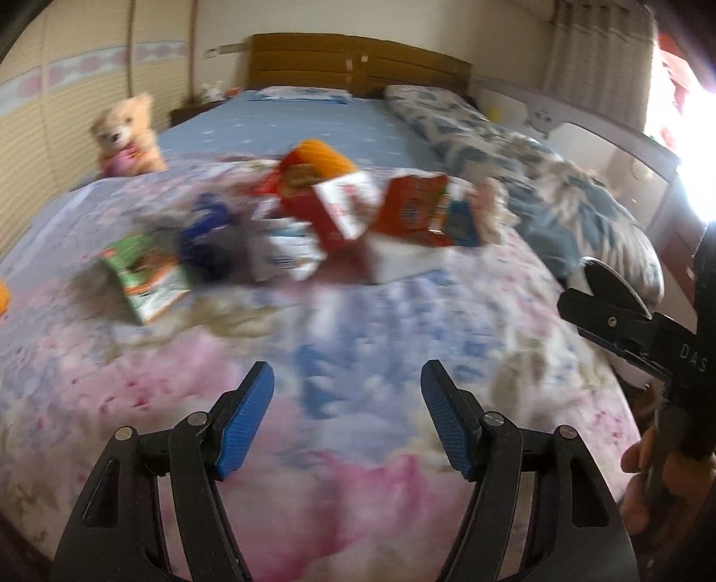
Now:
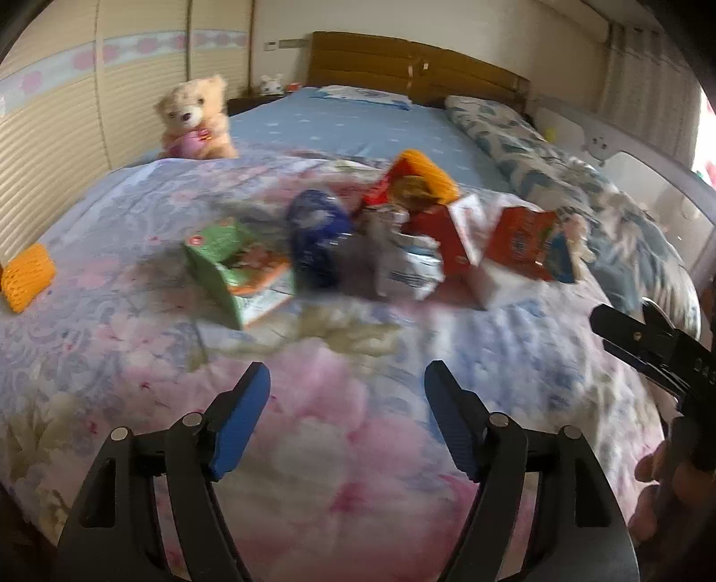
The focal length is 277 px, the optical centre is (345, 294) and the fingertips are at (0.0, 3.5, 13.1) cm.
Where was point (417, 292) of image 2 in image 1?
[294, 273]
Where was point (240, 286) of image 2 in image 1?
[136, 286]
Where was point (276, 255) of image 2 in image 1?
[167, 255]
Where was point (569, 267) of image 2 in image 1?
[472, 229]
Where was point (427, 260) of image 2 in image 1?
[297, 241]
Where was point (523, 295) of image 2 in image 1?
[421, 264]
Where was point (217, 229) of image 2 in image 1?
[129, 240]
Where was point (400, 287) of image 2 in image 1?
[279, 270]
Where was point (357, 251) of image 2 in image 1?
[237, 242]
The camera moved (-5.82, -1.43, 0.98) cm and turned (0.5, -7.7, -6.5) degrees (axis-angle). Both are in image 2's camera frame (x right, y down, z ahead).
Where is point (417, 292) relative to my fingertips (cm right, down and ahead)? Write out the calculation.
Match in image 1: (294, 273)
Lens distortion: small
Without the rotation = (294, 273) rotated by (-0.5, 7.7, 6.5) degrees = (334, 272)
Disparity in x = 334 - 417 = -83 px
Pixels from centre = 334 - 345 = -11 px
Depth = (focal length × move right - pixels from centre × move ahead) / disparity = (277 × (-5.82) - (-11) × 0.98) / (-83) = (-1612.14 - (-10.78)) / (-83) = -1601.36 / (-83) = 19.3 cm
Right of the camera = (x - centre x) × depth / focal length = (417 - 345) × 19.3 / 277 = 5.0 cm
Down from the camera = (y - centre y) × depth / focal length = (292 - 294) × 19.3 / 277 = -0.1 cm
From the fingertips = (right, down, depth) - fingertips = (5.0, -0.1, 19.3) - (0.0, 3.5, 13.1) = (5.0, -3.6, 6.2) cm
Is that point where the fingertips would close? no
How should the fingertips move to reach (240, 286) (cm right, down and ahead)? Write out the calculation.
Match in image 1: (136, 286)
Lens distortion: too large to triangulate
Depth by eye ≈ 16.4 cm
Right of the camera ≈ -6.5 cm
Down from the camera ≈ -0.5 cm
From the fingertips = (right, down, depth) - fingertips = (-6.5, -0.5, 16.4) - (0.0, 3.5, 13.1) = (-6.5, -4.0, 3.3) cm
Is that point where the fingertips would close? no
